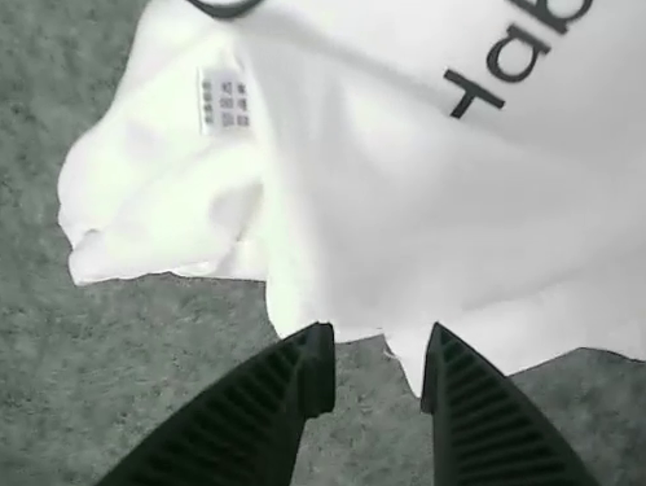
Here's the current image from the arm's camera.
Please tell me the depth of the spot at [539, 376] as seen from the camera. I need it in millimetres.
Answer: About 195 mm
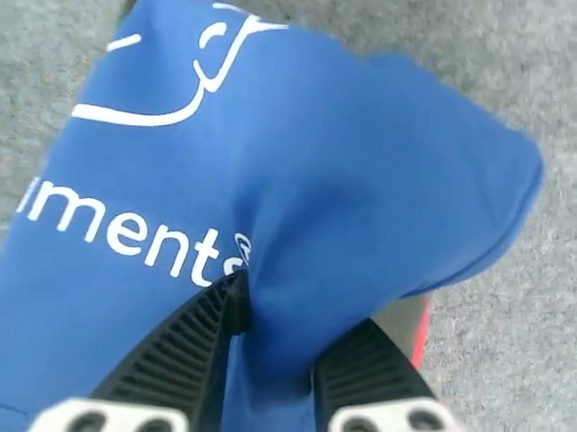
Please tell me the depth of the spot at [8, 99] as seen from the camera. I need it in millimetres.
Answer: About 166 mm
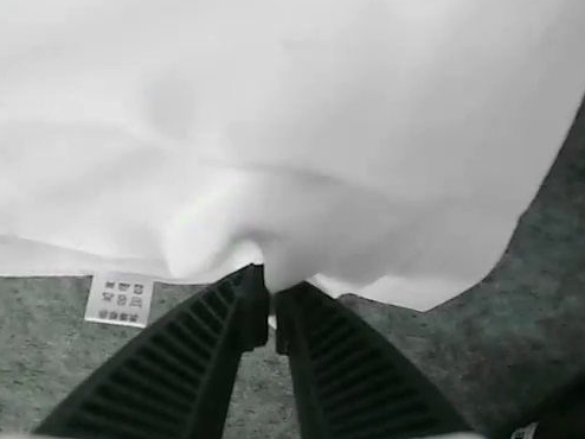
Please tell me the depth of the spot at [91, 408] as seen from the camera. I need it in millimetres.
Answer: About 86 mm
